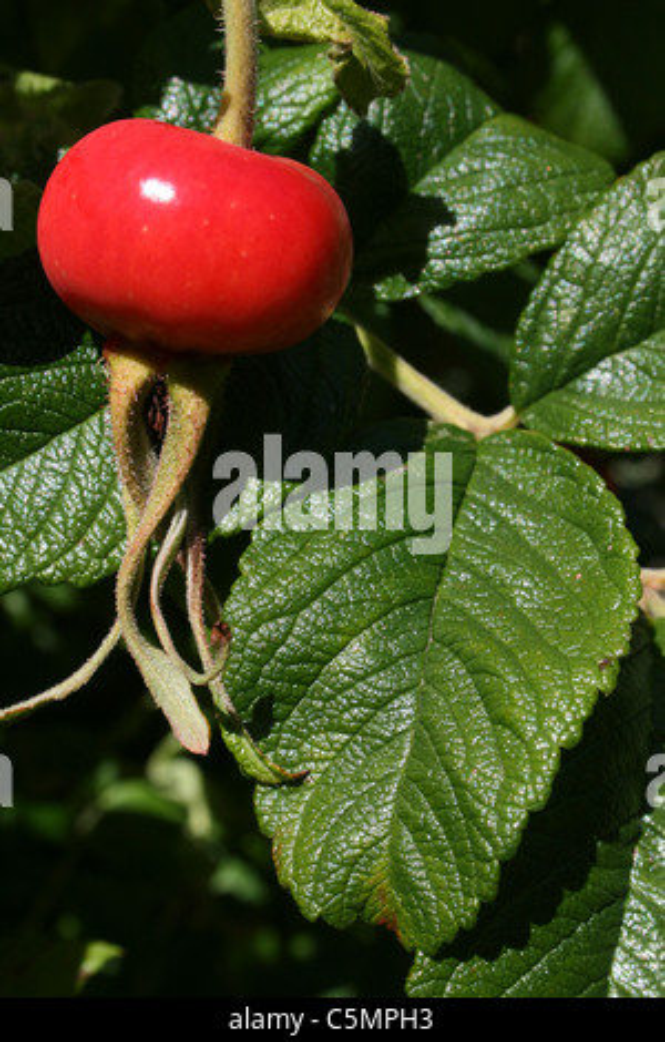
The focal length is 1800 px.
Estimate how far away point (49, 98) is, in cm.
17.3
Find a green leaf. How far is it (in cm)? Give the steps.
Position in the image: (431, 681)
Edges: (311, 916), (546, 442)
Apparent size = √((546 − 311)² + (916 − 442)²) = 529 px
True size ≈ 4.4 cm
Distance from the camera = focal length × true size / apparent size = 1800 × 4.4 / 529 = 15.0 cm
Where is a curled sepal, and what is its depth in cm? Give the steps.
Position in the image: (151, 515)
Edges: (169, 364), (174, 732)
Apparent size = √((174 − 169)² + (732 − 364)²) = 368 px
True size ≈ 2.9 cm
Distance from the camera = focal length × true size / apparent size = 1800 × 2.9 / 368 = 14.2 cm
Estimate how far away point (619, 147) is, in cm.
20.7
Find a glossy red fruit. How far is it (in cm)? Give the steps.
Position in the image: (191, 240)
Edges: (41, 207), (349, 276)
Apparent size = √((349 − 41)² + (276 − 207)²) = 316 px
True size ≈ 2.4 cm
Distance from the camera = focal length × true size / apparent size = 1800 × 2.4 / 316 = 13.7 cm
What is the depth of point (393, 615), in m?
0.152
